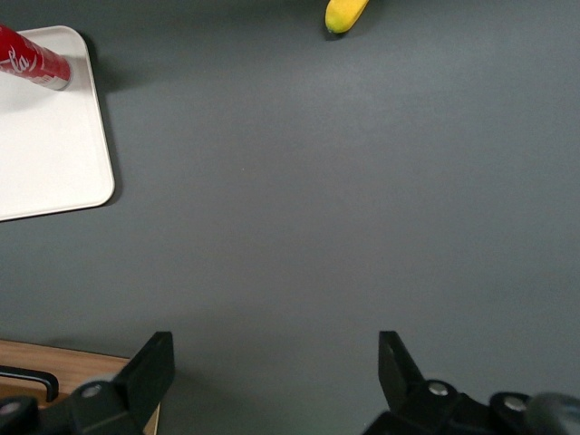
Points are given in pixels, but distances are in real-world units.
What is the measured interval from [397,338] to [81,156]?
21.58 inches

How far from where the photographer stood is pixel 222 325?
21.96 inches

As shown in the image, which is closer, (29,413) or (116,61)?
(29,413)

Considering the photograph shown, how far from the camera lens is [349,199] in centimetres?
54.2

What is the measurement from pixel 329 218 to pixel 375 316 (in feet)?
0.582

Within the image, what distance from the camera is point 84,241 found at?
1.758 ft

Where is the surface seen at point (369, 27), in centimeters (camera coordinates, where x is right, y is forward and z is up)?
(11.2, 51.5, 28.3)

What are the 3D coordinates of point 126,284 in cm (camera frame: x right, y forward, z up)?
(-26.3, 54.5, -10.4)

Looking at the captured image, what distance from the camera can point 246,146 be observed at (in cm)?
52.8

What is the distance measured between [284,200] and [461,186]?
0.279m

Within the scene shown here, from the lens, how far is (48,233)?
0.532m

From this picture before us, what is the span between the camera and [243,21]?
20.00 inches

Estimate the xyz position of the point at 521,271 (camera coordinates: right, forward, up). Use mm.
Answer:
(370, 564, -87)

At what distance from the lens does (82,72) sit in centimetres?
50.6

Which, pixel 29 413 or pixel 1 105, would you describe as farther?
pixel 1 105

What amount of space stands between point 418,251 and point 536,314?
23.0 centimetres

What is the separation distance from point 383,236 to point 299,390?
0.289 meters

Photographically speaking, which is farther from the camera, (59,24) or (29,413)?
(59,24)

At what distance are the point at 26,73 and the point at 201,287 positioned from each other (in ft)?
1.199

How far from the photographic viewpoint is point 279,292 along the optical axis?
1.820 ft

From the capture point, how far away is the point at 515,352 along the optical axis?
579 mm
